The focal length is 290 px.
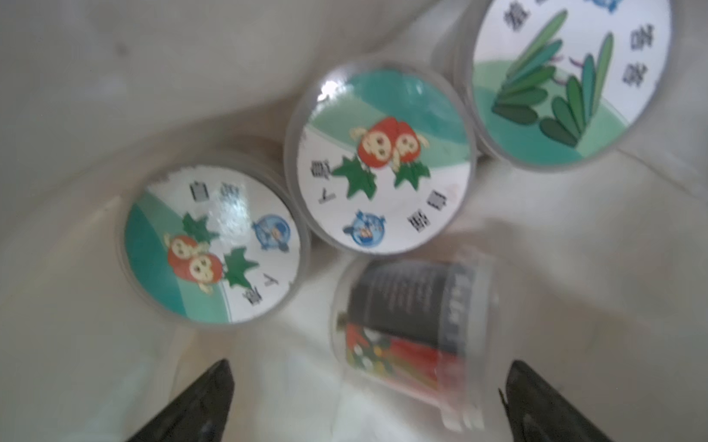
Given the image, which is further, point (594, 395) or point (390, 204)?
point (594, 395)

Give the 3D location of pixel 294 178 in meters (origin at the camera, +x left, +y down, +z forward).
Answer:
(0.025, -0.017, 0.124)

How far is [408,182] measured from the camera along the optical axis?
0.386ft

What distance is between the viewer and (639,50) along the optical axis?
0.313ft

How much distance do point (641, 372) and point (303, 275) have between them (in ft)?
0.578

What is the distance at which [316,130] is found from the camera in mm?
117

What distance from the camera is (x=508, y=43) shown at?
0.342 ft

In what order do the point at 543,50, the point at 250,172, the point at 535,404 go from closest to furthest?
the point at 535,404 → the point at 543,50 → the point at 250,172

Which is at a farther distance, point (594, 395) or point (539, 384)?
point (594, 395)

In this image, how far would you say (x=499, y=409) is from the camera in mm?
154

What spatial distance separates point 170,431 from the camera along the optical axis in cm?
7.0

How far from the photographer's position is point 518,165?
0.387 feet

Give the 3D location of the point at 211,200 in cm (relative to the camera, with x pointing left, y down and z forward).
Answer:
(6.2, -0.8, 13.2)

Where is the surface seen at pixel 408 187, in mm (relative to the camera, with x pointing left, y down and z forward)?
(-23, -13, 118)

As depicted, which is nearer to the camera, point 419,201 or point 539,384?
point 539,384

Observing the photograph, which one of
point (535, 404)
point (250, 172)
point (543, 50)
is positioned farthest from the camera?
point (250, 172)

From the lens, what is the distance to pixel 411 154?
11.5 cm

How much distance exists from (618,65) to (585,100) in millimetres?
13

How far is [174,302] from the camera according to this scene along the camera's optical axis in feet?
0.469

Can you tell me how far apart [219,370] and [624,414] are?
0.185m

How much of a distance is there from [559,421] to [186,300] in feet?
0.492

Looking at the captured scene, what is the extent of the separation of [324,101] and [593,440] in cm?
12.2

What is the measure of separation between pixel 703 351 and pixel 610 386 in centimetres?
4.5
